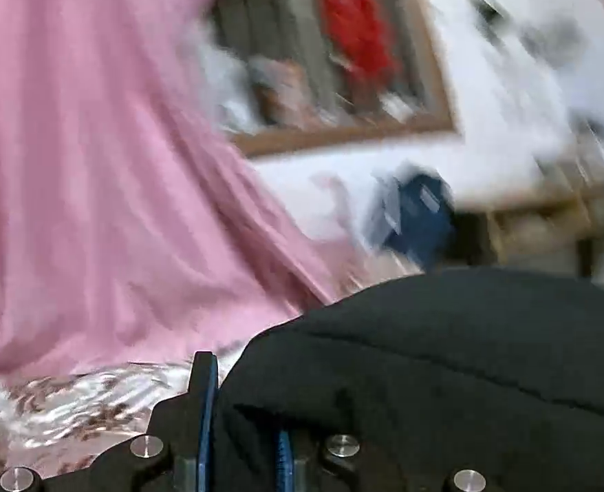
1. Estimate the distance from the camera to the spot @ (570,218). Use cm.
About 118.4 centimetres
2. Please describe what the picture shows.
The picture shows a blurry, tilted view of a room with a large pink drape on the left, a brown-framed opening in a white wall, a dark blue item in the background, and black fabric near the gripper in the foreground.
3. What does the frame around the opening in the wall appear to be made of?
The frame appears to be made of wood.
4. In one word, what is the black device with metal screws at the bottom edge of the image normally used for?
Gripping
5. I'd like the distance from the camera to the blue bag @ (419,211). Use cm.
About 114.1 centimetres
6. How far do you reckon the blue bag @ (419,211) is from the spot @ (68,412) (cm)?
About 98.1 centimetres
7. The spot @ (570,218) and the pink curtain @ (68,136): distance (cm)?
About 150.4 centimetres
